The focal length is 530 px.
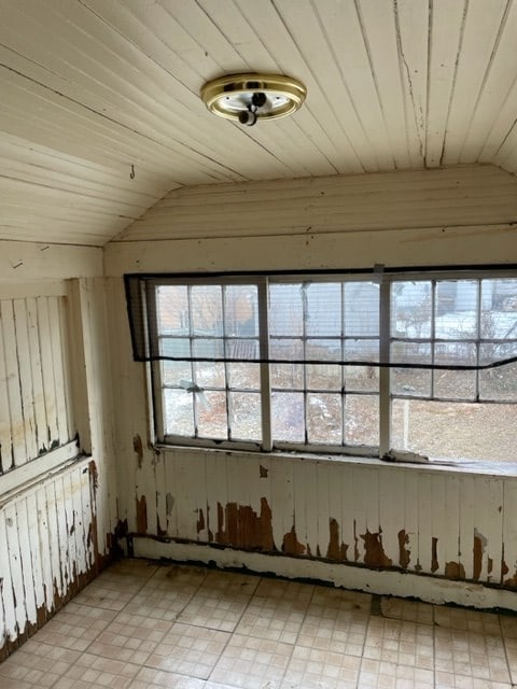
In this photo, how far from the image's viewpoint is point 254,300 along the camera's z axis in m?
3.09

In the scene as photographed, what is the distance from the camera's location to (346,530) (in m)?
3.10

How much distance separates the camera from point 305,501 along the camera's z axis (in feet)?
10.3

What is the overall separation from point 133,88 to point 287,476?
233cm

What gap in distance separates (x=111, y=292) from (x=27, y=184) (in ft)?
4.00

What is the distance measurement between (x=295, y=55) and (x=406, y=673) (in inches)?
102

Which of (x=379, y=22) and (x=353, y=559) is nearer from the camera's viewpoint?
(x=379, y=22)

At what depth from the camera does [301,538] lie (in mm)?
3193

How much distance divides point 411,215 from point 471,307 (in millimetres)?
561

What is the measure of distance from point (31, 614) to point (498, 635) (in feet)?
7.97

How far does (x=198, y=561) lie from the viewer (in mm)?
3432

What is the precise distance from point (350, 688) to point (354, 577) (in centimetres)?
77

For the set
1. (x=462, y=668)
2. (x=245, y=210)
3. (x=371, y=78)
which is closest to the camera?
(x=371, y=78)

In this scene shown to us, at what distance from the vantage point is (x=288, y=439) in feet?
10.5

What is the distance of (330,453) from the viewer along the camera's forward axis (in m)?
3.11

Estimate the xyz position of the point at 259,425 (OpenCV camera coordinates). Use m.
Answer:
(0.00, 0.50, 3.23)

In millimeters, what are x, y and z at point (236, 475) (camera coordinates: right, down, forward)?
(-136, 808, 3268)

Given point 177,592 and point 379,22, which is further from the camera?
point 177,592

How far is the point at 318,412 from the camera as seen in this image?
3105mm

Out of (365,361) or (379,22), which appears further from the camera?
(365,361)

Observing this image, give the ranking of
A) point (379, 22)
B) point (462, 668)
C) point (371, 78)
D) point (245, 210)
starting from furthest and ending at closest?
point (245, 210) > point (462, 668) > point (371, 78) > point (379, 22)

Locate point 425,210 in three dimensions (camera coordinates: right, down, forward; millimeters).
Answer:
(861, -689, 2719)

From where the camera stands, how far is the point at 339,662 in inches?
99.8
